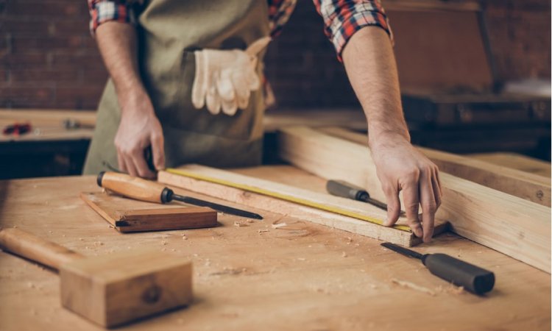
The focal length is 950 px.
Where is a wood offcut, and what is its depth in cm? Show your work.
Position in the image: (148, 214)
Edge pixels: (82, 198), (216, 223)
Size in pixels = sqrt((216 - 82)^2 + (223 - 198)^2) = 136 px
Physical size: about 22.9 cm
Depth = focal length * physical size / size in pixels = 950 * 22.9 / 136 = 160.0 cm
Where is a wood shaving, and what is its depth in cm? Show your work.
Position in the image: (413, 286)
Edge pixels: (391, 279), (434, 293)
Size in pixels = sqrt((434 - 391)^2 + (293 - 279)^2) = 45 px
Physical size: about 6.6 cm
Depth = focal length * physical size / size in pixels = 950 * 6.6 / 45 = 139.3 cm
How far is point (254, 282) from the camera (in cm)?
137.6
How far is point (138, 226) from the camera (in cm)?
157.0
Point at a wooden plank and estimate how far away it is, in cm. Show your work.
Position in the image: (294, 207)
Edge pixels: (160, 171), (442, 231)
Size in pixels = sqrt((442 - 160)^2 + (231 - 171)^2) = 288 px
Physical size: about 52.0 cm
Depth = focal length * physical size / size in pixels = 950 * 52.0 / 288 = 171.5 cm
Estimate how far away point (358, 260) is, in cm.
147.7
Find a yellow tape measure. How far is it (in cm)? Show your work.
Position in the image: (282, 196)
Edge pixels: (165, 170), (411, 232)
Size in pixels = sqrt((411 - 165)^2 + (232 - 170)^2) = 254 px
Physical size: about 46.0 cm
Depth = focal length * physical size / size in pixels = 950 * 46.0 / 254 = 172.0 cm
